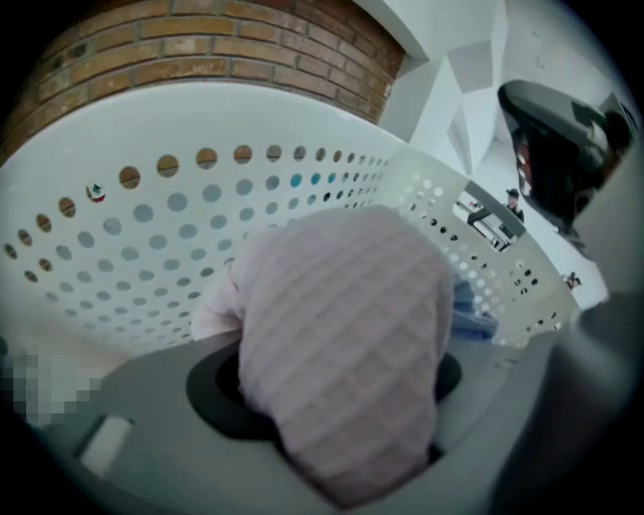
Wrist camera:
Of point [332, 184] and point [314, 144], the shallower in depth is point [314, 144].
By my estimate, point [407, 125] is 51.3 centimetres from the camera.
Point [386, 126] appears at a camera distance of 57.6 centimetres.
The scene depth at point [432, 147] is 67.0 centimetres.
